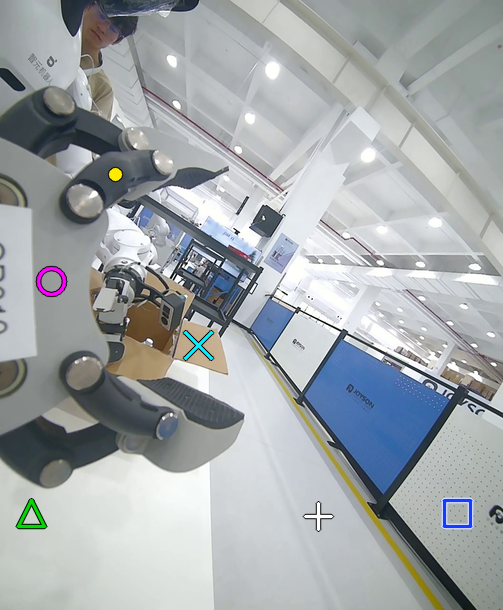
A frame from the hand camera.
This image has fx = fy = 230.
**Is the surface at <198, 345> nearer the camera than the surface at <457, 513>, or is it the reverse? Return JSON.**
{"result": "surface at <198, 345>"}

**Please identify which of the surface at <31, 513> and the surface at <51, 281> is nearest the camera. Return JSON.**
{"result": "surface at <51, 281>"}

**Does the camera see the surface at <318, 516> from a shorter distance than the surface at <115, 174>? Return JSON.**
{"result": false}

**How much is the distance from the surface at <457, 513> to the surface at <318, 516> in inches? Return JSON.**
{"result_in": 36.8}

